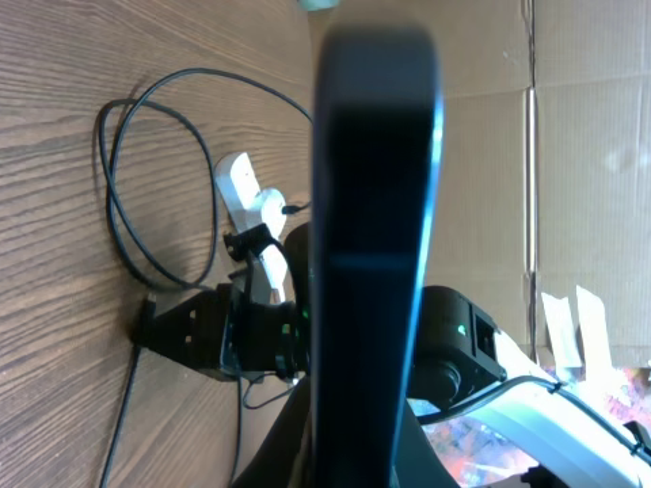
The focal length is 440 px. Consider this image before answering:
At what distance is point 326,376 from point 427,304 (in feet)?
0.952

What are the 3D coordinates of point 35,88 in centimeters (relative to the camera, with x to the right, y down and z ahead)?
(-20.2, -10.8, 30.7)

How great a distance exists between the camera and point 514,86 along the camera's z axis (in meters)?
0.891

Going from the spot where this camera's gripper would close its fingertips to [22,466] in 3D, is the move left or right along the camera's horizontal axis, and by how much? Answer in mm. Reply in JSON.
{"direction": "left", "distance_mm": 197}

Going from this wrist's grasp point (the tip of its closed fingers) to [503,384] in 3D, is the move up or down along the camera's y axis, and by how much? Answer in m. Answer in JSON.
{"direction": "down", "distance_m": 0.068}

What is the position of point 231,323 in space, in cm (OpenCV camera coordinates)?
(-7.3, 6.1, 34.1)

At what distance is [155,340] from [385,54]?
0.380 m

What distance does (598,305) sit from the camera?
942mm

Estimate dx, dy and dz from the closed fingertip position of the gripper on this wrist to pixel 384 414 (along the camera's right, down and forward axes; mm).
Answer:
(8, -11, -37)

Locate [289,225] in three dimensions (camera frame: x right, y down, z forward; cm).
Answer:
(-6.1, -3.2, 76.1)

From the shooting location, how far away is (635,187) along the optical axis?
88.0 centimetres

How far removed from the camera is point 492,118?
2.996 feet

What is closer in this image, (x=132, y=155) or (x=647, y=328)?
(x=132, y=155)

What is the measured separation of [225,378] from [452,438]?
0.923 m

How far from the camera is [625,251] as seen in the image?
2.977 ft

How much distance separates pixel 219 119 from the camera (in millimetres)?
550

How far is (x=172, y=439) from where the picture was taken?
0.436 meters

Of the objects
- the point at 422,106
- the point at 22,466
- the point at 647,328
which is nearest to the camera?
the point at 422,106

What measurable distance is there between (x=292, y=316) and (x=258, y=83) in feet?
1.443

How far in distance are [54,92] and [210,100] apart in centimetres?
22.8

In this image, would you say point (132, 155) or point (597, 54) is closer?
point (132, 155)

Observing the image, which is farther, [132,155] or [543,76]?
[543,76]

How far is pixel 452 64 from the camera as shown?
2.980 feet

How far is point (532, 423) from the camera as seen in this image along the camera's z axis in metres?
0.338

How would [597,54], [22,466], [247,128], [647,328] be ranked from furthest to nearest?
[647,328]
[597,54]
[247,128]
[22,466]

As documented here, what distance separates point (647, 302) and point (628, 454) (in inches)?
27.42

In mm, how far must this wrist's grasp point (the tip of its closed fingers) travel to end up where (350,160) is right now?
68
